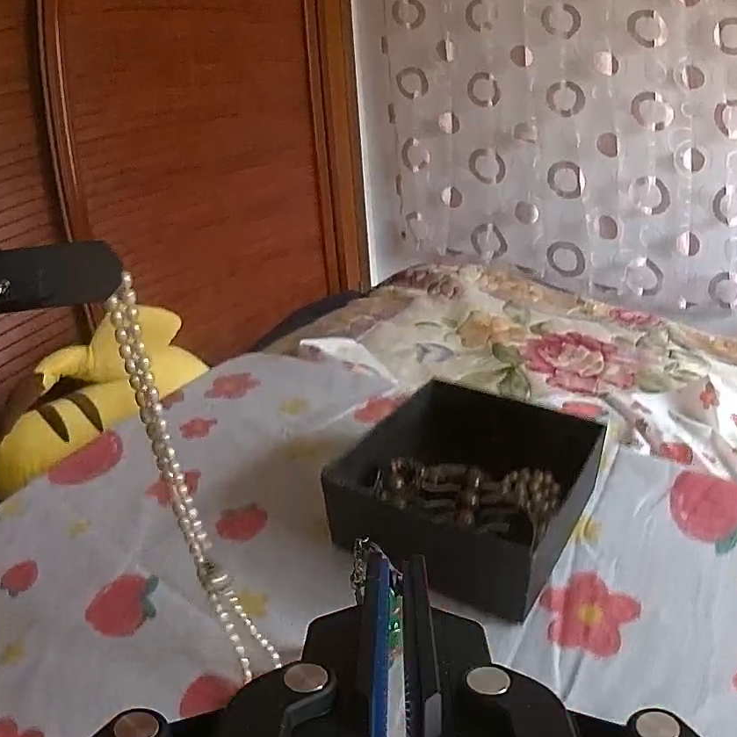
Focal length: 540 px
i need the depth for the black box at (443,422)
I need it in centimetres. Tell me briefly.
Looks like 38.4 cm.
